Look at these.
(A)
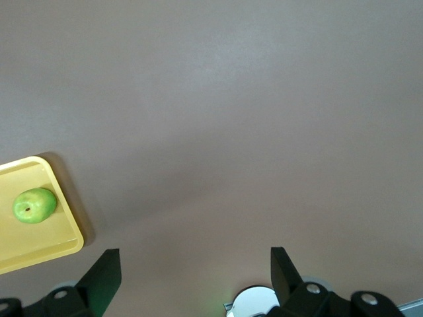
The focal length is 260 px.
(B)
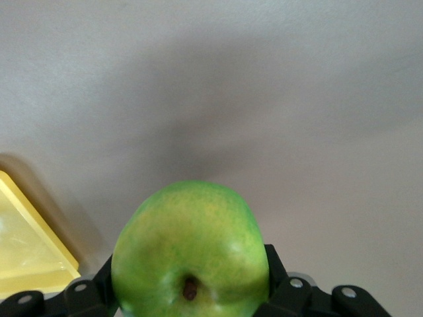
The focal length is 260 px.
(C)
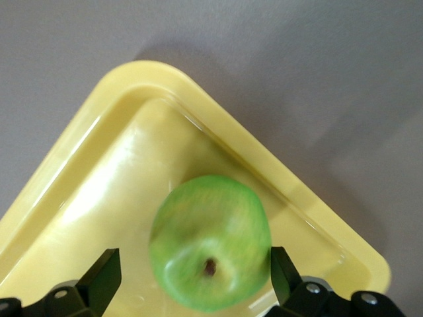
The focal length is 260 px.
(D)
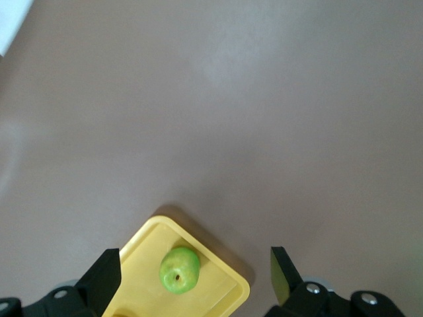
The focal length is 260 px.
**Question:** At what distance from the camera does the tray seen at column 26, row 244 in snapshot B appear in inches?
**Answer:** 17.6

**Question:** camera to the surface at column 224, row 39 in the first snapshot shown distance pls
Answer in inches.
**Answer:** 22.3

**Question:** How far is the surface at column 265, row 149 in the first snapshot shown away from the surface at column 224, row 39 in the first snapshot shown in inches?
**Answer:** 10.7

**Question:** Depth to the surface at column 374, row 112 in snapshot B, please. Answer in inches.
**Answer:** 10.9

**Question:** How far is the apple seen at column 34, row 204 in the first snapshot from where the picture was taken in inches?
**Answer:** 22.5

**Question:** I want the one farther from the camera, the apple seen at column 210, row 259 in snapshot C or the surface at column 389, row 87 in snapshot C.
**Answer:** surface at column 389, row 87 in snapshot C

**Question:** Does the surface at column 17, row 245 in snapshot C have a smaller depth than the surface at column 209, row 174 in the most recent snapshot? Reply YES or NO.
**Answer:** YES

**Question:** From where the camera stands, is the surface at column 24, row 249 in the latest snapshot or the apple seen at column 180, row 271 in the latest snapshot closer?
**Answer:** apple seen at column 180, row 271 in the latest snapshot

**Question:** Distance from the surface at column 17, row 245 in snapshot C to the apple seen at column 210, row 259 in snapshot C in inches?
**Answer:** 6.3

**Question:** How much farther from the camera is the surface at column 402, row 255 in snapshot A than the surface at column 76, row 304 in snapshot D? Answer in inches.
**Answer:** 24.8

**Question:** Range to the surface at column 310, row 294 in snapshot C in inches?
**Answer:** 3.9

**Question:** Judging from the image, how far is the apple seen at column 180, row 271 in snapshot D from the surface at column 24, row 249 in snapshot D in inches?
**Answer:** 14.1

